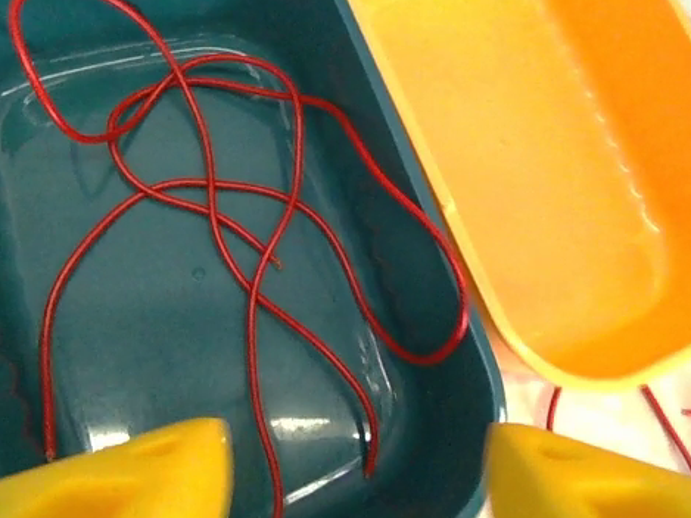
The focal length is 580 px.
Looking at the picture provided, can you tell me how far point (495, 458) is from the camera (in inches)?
3.57

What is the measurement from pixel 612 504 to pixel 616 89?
292 mm

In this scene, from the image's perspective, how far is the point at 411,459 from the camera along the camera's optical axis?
0.789 ft

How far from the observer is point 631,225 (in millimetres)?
311

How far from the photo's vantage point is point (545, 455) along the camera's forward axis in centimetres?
7.9

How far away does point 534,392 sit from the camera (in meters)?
0.28

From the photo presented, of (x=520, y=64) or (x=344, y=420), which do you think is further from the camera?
(x=520, y=64)

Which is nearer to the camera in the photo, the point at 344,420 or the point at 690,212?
the point at 344,420

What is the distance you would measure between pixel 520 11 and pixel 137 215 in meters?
0.24

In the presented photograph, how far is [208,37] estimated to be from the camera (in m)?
0.27

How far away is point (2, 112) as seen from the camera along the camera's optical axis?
0.23 metres

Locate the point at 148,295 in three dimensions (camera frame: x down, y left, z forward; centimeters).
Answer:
(1.5, 8.1, 24.0)

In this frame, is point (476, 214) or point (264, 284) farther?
point (476, 214)

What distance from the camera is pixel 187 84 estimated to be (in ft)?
0.83

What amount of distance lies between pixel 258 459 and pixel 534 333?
14.3 centimetres

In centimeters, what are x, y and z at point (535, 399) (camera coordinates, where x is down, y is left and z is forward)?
(6.8, -9.2, 28.0)

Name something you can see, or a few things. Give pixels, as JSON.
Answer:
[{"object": "red cable", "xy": [204, 186]}]

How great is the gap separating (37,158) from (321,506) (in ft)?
0.60
